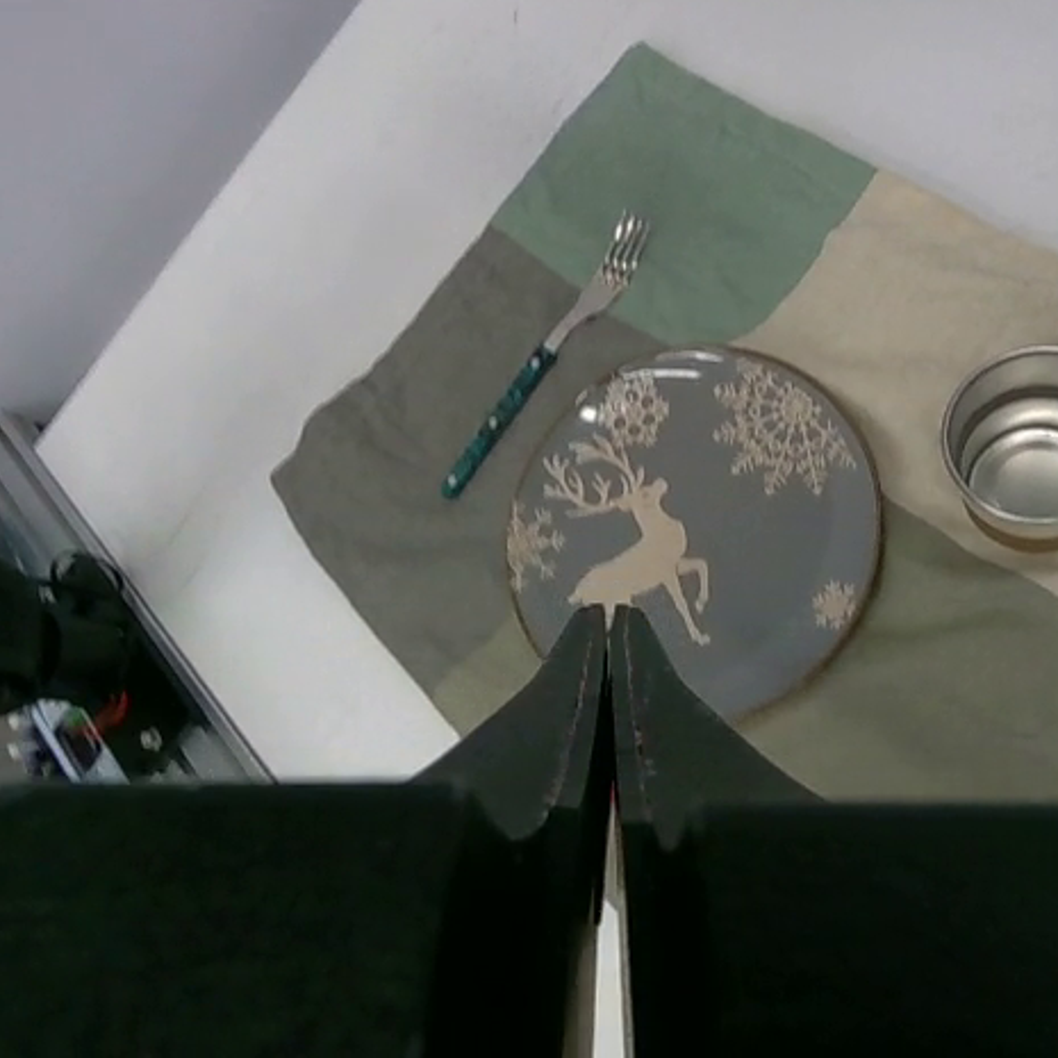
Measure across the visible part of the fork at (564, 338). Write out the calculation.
Physical span ≈ 20.7 cm
Edge pixels: (463, 490), (643, 222)
Span in the image = sqrt((643 - 463)^2 + (490 - 222)^2) = 323 px
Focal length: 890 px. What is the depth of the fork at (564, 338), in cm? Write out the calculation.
Depth = focal length * physical span / span in the image = 890 * 20.7 / 323 = 57.0 cm
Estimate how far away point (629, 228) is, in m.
0.569
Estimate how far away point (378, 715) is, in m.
0.554
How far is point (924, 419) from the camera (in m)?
0.460
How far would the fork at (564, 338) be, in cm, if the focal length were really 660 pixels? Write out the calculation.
Depth = focal length * physical span / span in the image = 660 * 20.7 / 323 = 42.3 cm
